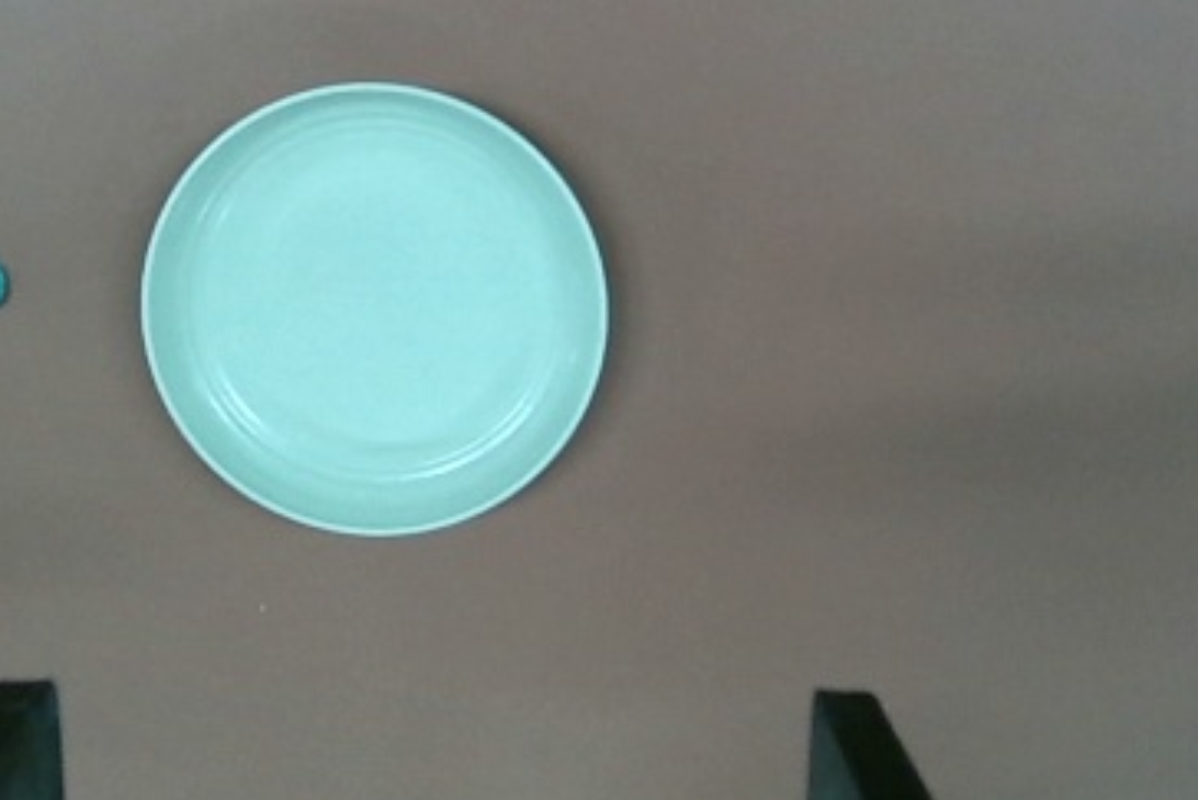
> For a 10 centimetres opening, is the green plate seen at (373, 268) narrow enough?
No
> How much distance separates the camera from the green plate seen at (373, 268)? I need it in cm.
56.0 centimetres
